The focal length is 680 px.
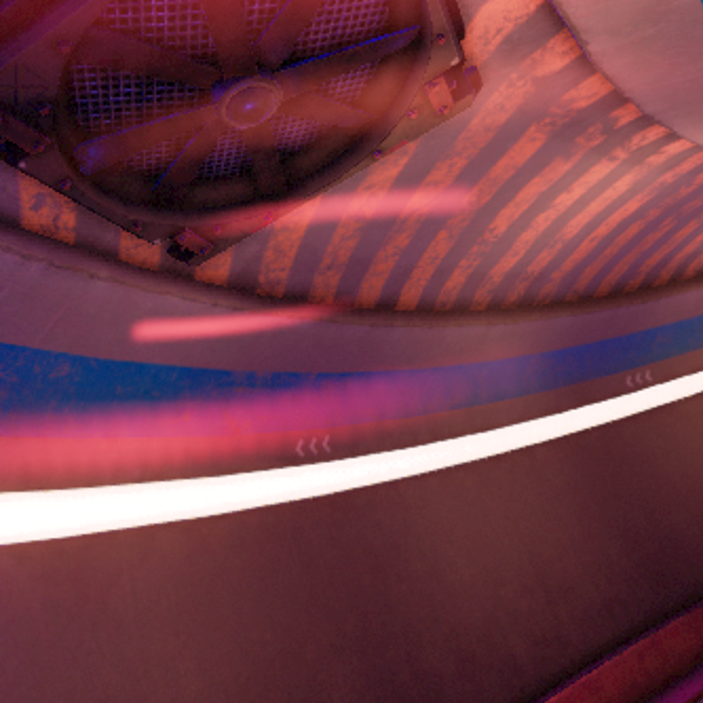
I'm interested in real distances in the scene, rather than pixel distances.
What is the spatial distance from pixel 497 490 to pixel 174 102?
17.8 meters

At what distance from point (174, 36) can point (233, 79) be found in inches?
34.9

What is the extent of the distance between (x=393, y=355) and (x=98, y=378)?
9346 millimetres

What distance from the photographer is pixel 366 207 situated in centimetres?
1430

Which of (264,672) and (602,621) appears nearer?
(264,672)

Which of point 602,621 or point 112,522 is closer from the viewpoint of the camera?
point 112,522

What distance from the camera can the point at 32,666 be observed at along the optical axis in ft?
34.2

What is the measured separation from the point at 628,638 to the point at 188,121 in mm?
21414

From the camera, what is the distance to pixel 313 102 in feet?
31.0

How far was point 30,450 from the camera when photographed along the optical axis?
37.2 feet

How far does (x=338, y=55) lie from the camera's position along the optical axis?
8.52 metres

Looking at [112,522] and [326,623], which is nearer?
[112,522]

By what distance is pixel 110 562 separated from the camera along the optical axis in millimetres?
12463

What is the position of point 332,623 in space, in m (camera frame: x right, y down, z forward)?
(-0.56, 6.12, 16.34)

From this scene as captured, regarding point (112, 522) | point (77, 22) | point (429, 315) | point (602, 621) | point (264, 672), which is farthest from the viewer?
point (602, 621)

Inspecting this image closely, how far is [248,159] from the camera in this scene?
34.3ft

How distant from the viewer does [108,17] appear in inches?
280

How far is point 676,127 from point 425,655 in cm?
1353

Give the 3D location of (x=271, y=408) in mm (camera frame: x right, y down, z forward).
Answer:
(-2072, 1329, 16835)

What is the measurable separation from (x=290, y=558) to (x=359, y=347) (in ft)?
18.2

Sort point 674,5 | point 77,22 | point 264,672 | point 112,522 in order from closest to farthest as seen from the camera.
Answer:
point 77,22, point 674,5, point 112,522, point 264,672

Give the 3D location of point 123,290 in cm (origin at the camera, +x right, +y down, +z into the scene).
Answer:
(-405, -110, 1147)

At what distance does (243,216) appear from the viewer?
425 inches
